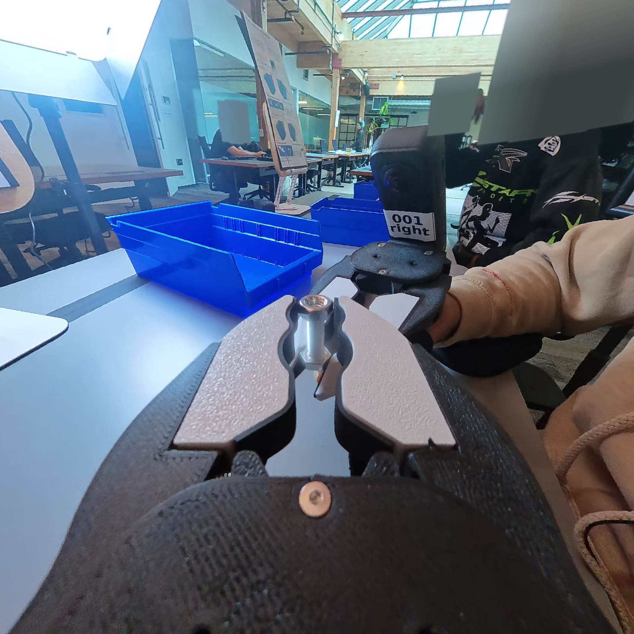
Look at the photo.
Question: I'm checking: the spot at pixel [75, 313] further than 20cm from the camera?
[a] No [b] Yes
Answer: [b] Yes

